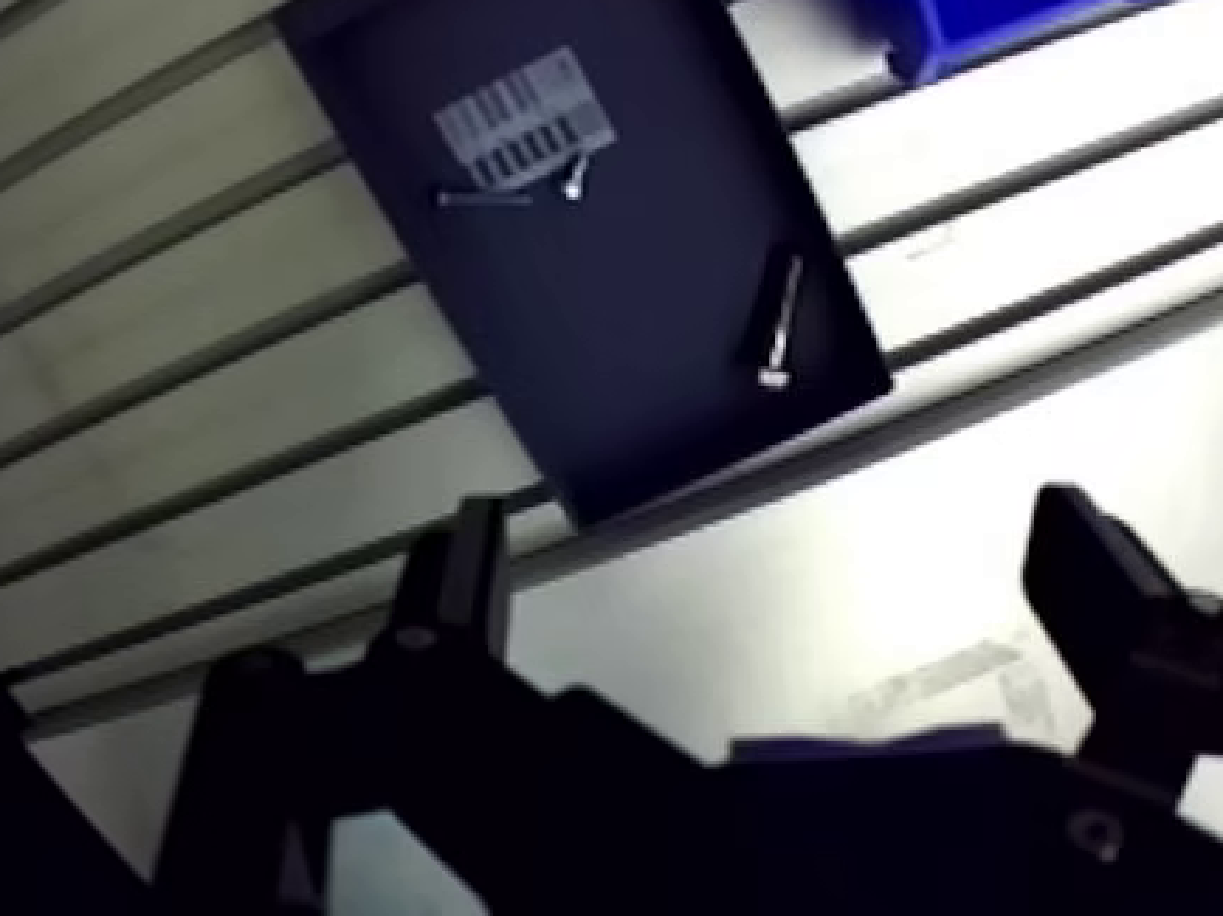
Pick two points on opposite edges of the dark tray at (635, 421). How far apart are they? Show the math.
Physical size ≈ 13.0 cm
Edge pixels: (422, 279), (770, 99)
Apparent size = sqrt((770 - 422)^2 + (279 - 99)^2) = 392 px
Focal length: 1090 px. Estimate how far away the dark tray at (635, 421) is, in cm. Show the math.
Distance from the camera = focal length * physical size / apparent size = 1090 * 13.0 / 392 = 36.1 cm
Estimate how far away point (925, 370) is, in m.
0.40
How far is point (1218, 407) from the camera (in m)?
0.39
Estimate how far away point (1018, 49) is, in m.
0.35
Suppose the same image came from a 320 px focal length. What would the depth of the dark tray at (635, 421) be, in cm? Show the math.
Distance from the camera = focal length * physical size / apparent size = 320 * 13.0 / 392 = 10.6 cm
